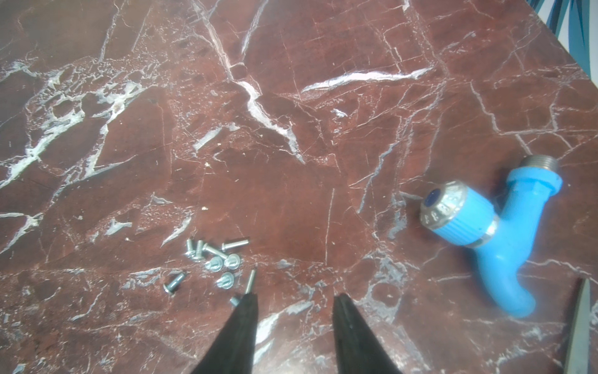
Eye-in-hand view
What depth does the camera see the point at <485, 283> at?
Approx. 15.0 centimeters
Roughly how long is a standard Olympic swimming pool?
An Olympic swimming pool is 50 meters long.
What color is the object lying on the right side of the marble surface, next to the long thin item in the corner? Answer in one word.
Blue
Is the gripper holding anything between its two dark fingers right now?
No, nothing
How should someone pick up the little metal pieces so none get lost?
One at a time, gently
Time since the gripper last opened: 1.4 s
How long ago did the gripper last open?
1.4 s ago
